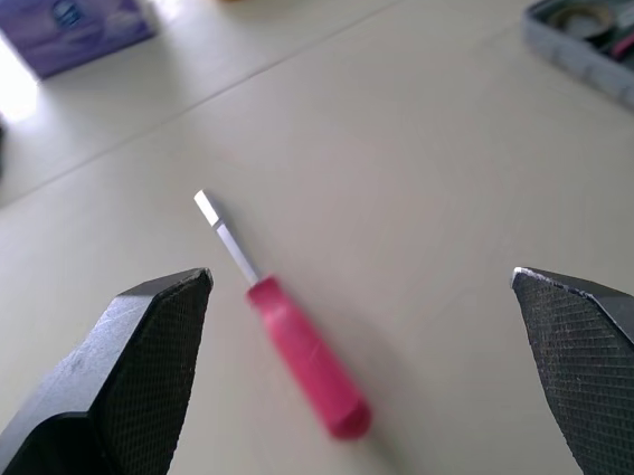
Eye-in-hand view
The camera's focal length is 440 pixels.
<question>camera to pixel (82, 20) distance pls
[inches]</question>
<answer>15.8 inches</answer>
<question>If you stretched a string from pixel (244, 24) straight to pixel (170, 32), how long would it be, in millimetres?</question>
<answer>75 millimetres</answer>
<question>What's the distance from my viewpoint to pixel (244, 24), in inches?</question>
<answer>15.8 inches</answer>
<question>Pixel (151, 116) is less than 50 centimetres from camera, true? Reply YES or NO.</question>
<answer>YES</answer>
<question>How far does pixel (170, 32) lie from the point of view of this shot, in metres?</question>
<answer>0.422 metres</answer>
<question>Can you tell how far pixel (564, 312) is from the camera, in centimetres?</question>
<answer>8.3 centimetres</answer>
